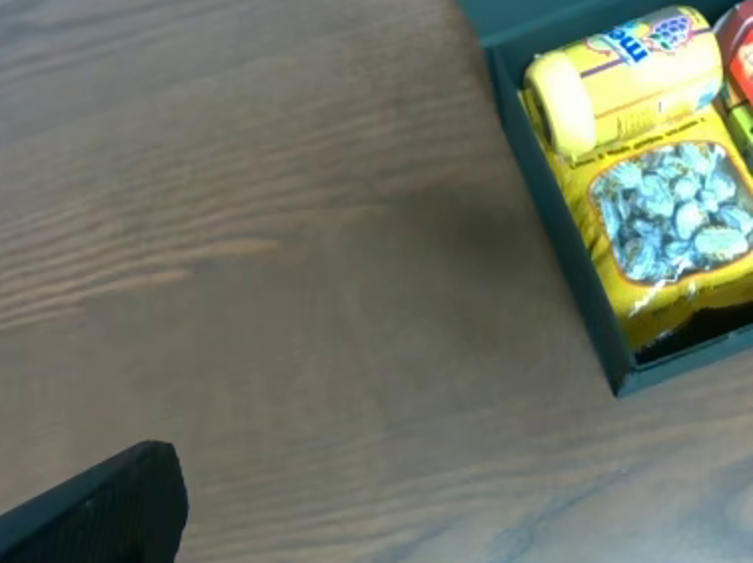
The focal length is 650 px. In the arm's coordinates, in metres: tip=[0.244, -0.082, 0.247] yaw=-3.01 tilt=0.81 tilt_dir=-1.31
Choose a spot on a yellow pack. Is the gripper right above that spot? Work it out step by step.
Yellow pack: at (694, 252)
Spot straight below the gripper: (539, 485)
Gap right in the image ≈ 0.082 m
Gap up in the image ≈ 0.112 m
Image right, in the arm's axes = (cos(yaw), sin(yaw)) = (cos(-3.01), sin(-3.01)) = (-0.991, -0.131)
Image up, in the arm's axes = (-sin(yaw), cos(yaw)) = (0.131, -0.991)
Move = gap right × image right + gap up × image up = 0.082 × (-0.991, -0.131) + 0.112 × (0.131, -0.991) = (-0.067, -0.122) m
Goal = tip + move = (0.244, -0.082) + (-0.067, -0.122) = (0.177, -0.204) m
Length of the move = √((-0.067)² + (-0.122)²) = 0.139 m
Lined up (within 0.02 m)? 0.139 ≥ 0.02, so no
